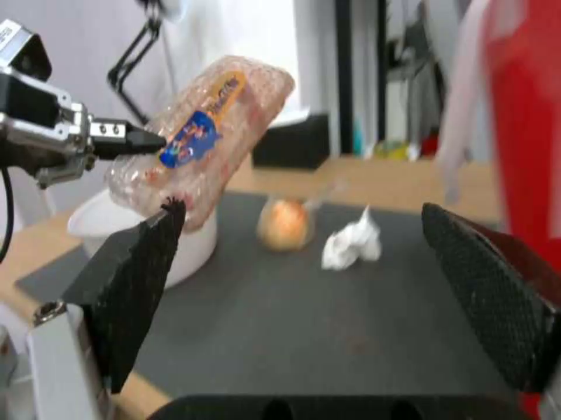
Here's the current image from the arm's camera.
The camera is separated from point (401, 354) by 29.2 centimetres.
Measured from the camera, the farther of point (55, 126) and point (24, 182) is point (24, 182).
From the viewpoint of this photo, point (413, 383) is 26.7 centimetres away.
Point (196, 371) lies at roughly 31.1 centimetres from the camera.
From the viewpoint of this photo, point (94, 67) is 102.9 centimetres away.
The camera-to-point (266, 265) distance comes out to 45.0 centimetres.
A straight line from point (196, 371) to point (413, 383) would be 22.3 centimetres long.
